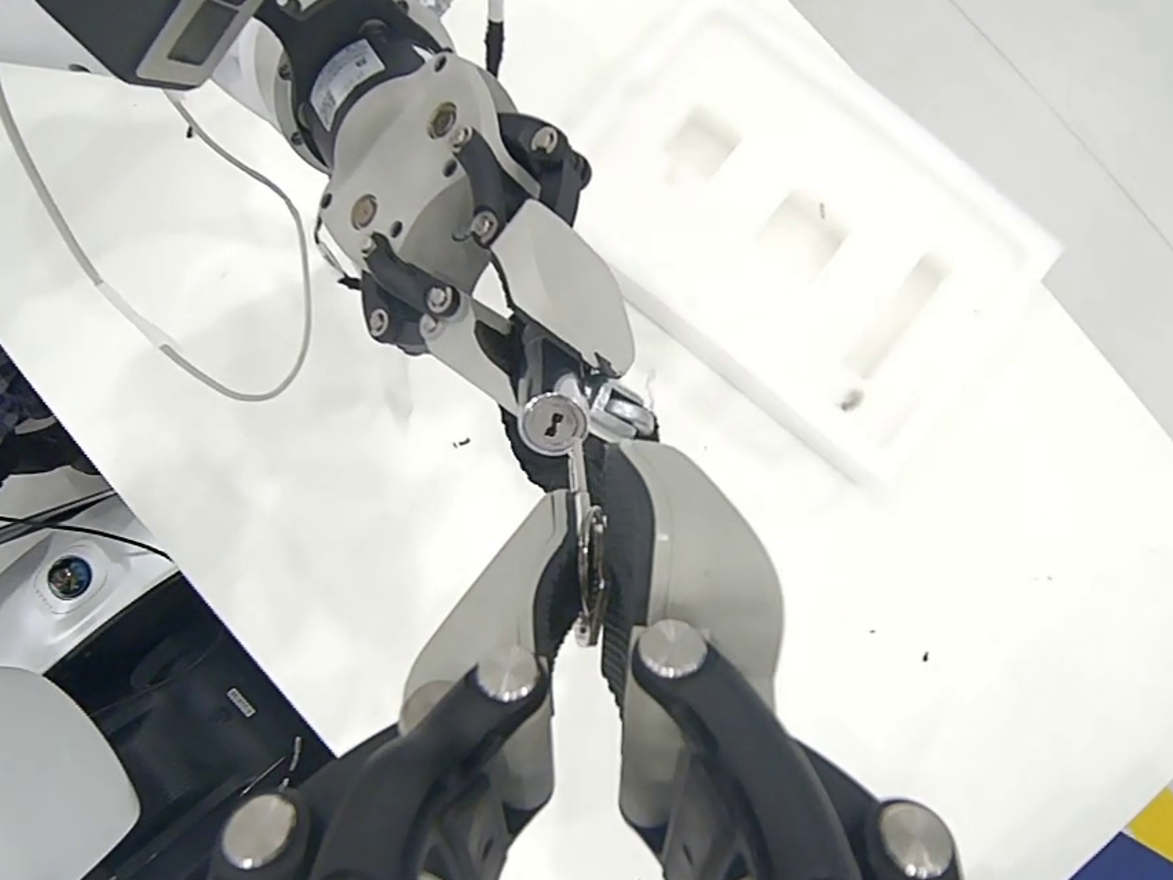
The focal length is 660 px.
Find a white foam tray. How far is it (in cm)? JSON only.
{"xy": [837, 244], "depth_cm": 44.2}
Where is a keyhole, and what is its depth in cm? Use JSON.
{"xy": [554, 422], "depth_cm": 18.1}
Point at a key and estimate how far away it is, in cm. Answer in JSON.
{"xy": [584, 536], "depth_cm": 11.5}
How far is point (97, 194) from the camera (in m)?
0.46
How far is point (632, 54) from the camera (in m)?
0.46
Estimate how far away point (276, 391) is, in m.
0.46
